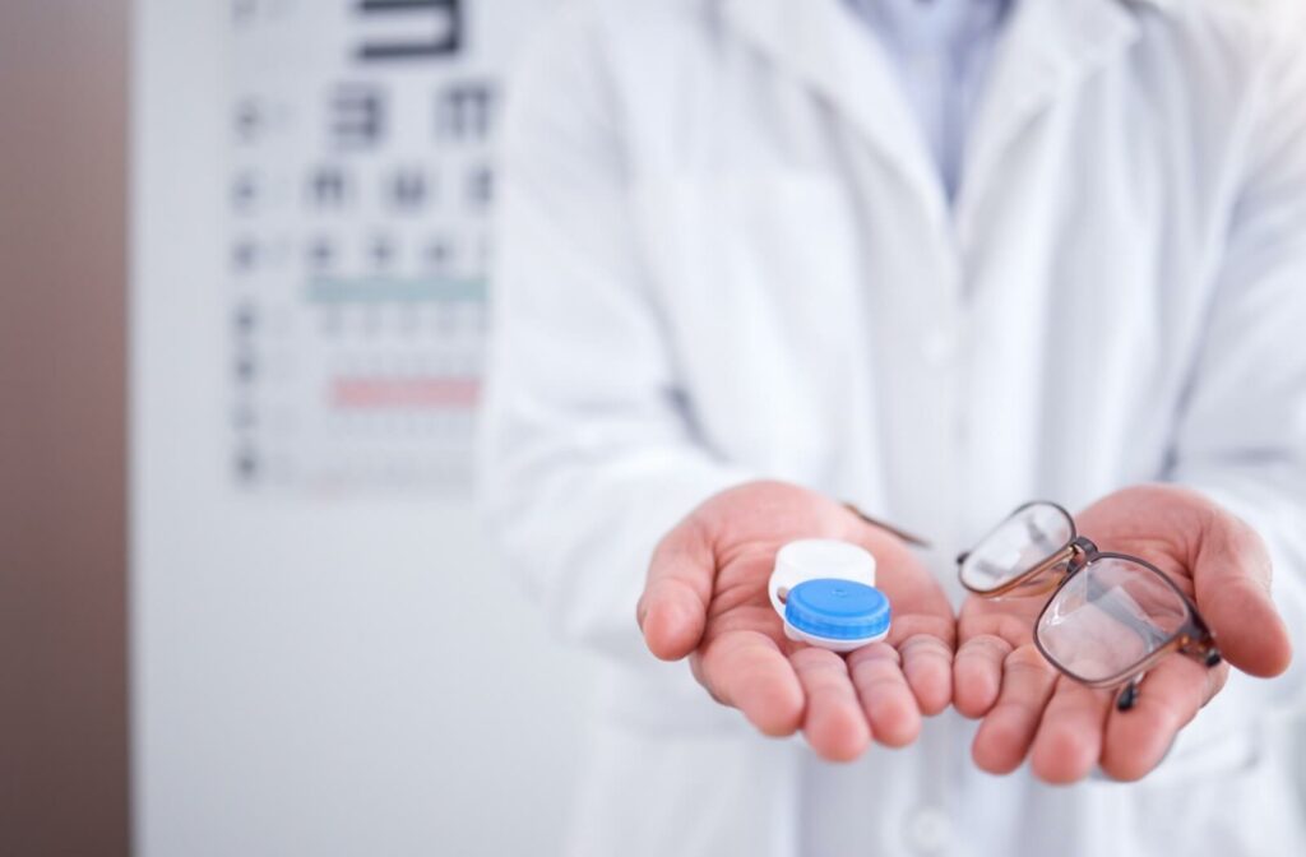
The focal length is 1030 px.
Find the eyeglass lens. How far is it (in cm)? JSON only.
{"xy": [1108, 620], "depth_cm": 30.3}
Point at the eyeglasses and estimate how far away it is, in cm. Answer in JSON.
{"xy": [1088, 601], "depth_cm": 31.4}
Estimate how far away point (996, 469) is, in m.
0.455
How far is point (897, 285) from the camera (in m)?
0.469
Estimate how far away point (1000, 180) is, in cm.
46.3
